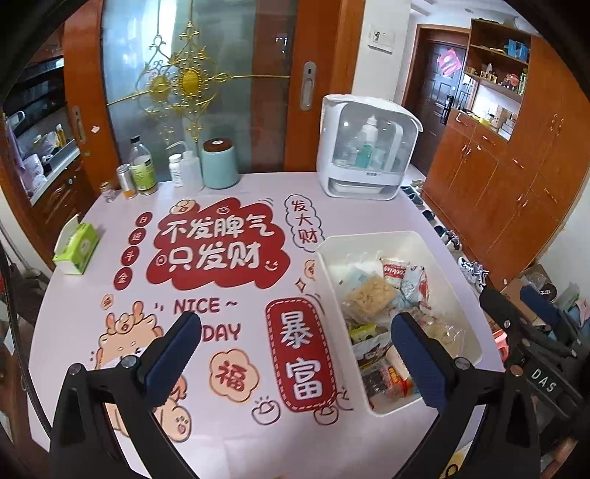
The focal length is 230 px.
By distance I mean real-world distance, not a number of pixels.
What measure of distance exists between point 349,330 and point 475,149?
1.932m

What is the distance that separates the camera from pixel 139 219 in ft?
1.729

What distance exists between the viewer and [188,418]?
0.811 feet

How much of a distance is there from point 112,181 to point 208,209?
0.410 meters

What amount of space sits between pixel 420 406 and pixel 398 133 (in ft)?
2.017

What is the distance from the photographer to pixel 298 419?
0.885 feet

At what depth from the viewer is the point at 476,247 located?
1440mm

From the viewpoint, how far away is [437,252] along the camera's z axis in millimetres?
527

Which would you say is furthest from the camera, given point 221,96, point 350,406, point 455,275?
point 221,96

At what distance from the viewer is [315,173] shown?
740 millimetres

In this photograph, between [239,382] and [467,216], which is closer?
[239,382]

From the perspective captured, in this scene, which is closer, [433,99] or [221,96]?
[221,96]

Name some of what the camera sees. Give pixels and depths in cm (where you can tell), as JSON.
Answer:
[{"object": "printed pink tablecloth", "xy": [221, 254], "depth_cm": 47.1}, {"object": "table", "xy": [243, 195], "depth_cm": 61.9}, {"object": "green tissue box", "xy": [76, 249]}, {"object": "snacks", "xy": [384, 317], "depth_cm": 34.0}, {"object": "clear door", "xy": [369, 147]}, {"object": "white bin", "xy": [441, 285], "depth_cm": 37.1}]

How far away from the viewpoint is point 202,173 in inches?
23.88

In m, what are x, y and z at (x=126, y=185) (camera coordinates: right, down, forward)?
(-0.527, -0.204, 0.553)

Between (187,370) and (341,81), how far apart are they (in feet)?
2.585

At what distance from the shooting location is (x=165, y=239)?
48.5 cm

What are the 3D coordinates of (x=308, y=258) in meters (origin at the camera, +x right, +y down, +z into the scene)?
(0.032, 0.019, 0.484)
